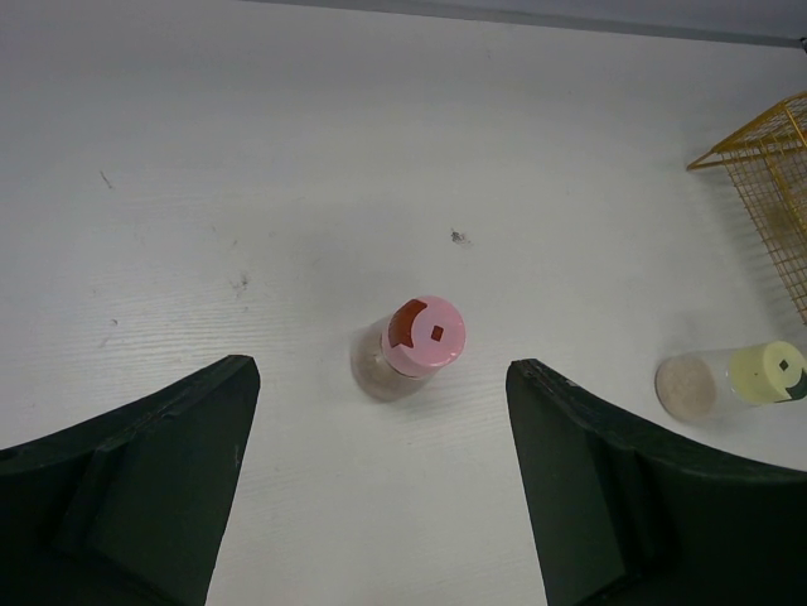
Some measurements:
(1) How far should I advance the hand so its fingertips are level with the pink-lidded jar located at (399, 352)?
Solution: 8.9 centimeters
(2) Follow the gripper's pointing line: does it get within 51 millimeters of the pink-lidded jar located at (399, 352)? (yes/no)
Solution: no
